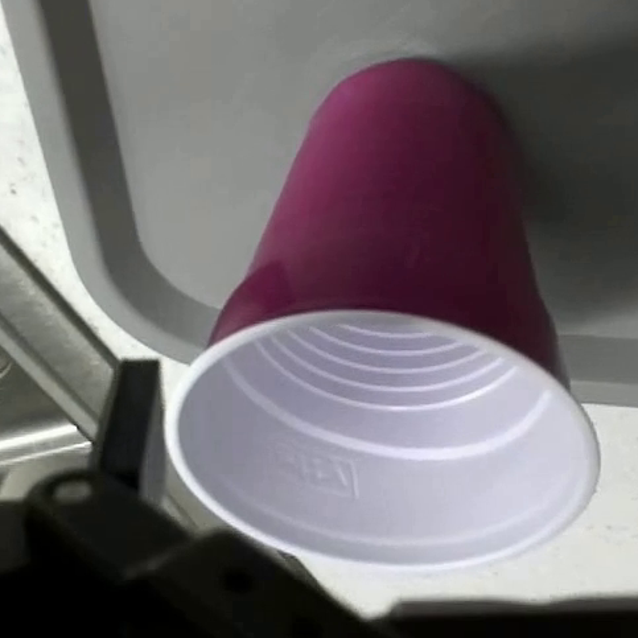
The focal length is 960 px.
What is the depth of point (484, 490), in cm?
23.5
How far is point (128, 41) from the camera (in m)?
0.286
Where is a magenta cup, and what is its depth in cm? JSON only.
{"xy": [382, 441], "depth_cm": 25.7}
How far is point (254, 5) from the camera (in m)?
0.271
